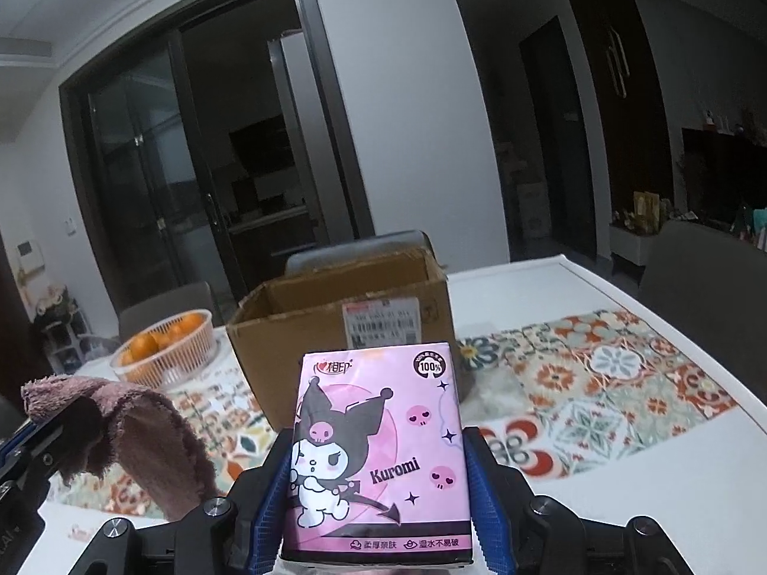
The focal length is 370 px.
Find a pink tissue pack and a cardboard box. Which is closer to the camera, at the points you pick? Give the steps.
Pink tissue pack: pixel (378, 486), depth: about 9.1 cm
Cardboard box: pixel (289, 318), depth: about 35.0 cm
Compare the depths: 9.1 < 35.0
Closer to the camera: pink tissue pack
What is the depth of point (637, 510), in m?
0.22
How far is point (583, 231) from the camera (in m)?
2.71
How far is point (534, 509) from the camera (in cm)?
7.0
